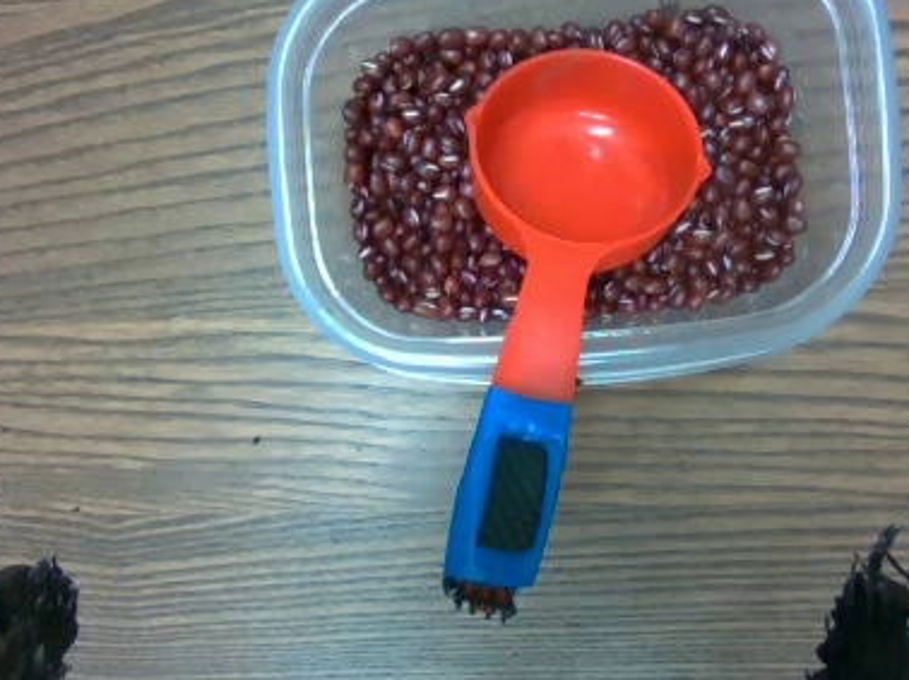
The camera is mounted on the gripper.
> What is the fingertip distance to the scoop at (590, 166)?
roughly 16.2 cm
